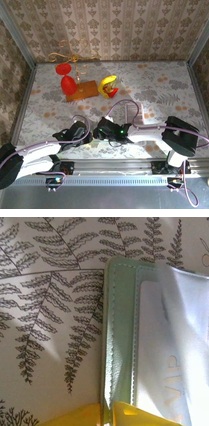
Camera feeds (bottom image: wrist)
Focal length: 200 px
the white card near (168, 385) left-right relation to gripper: Right.
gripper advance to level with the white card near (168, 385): 17 millimetres.
